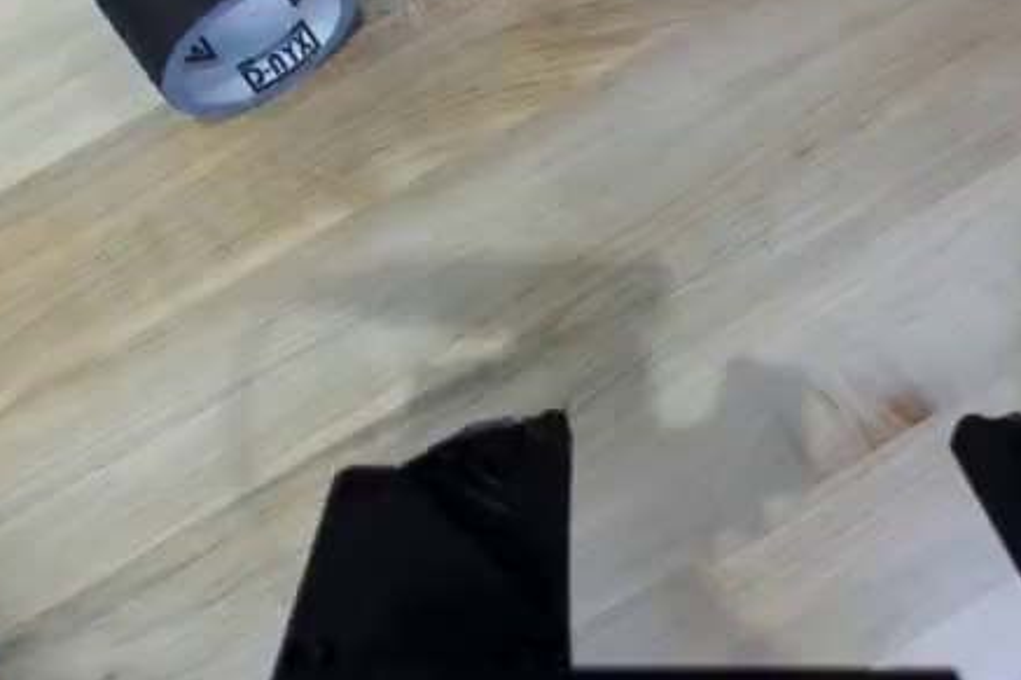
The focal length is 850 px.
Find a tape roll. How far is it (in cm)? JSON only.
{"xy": [237, 47], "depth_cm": 39.8}
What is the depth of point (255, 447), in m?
0.407
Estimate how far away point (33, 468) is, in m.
0.402
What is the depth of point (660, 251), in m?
0.418
